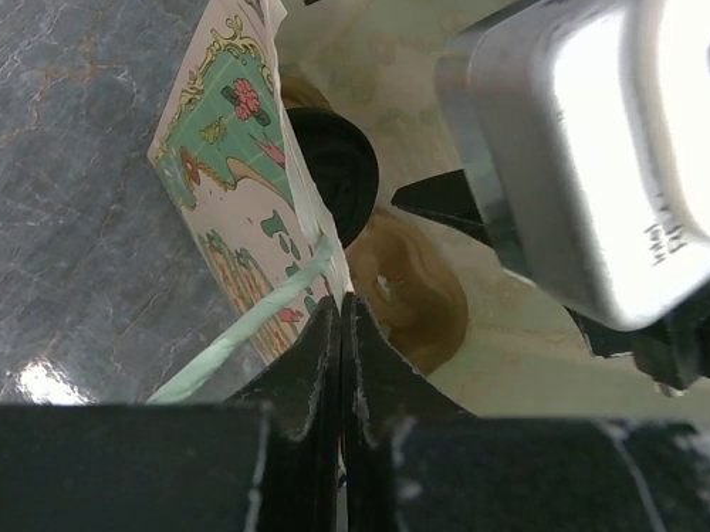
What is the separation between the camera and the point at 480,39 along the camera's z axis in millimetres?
67

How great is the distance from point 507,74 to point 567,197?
0.62 inches

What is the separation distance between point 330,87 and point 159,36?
0.13m

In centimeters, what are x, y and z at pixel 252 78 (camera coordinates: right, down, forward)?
(-3.1, -5.6, 16.2)

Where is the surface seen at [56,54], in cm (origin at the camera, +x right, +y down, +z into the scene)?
(-18.9, -13.4, 34.0)

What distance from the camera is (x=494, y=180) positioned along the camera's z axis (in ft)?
0.25

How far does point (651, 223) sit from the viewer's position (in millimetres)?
64

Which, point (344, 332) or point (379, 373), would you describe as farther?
point (344, 332)

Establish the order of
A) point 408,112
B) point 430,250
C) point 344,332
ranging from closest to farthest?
point 344,332, point 408,112, point 430,250

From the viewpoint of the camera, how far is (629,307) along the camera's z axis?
68 millimetres

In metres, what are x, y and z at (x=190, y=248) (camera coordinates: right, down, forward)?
(-0.109, -0.012, 0.368)

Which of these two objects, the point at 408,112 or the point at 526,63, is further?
the point at 408,112

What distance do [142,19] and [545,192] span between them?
372mm

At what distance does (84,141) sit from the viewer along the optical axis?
34.5 centimetres

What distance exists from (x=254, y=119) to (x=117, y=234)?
21.8 cm

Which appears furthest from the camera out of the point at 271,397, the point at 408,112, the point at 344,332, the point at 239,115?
the point at 408,112

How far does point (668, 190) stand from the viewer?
6.2 centimetres

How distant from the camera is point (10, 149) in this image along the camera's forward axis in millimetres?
330

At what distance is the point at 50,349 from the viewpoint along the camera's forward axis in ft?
1.10

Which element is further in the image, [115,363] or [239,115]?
[115,363]

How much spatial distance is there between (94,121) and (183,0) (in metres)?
0.10

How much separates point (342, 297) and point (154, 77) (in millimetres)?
287

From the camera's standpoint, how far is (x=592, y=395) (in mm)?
228
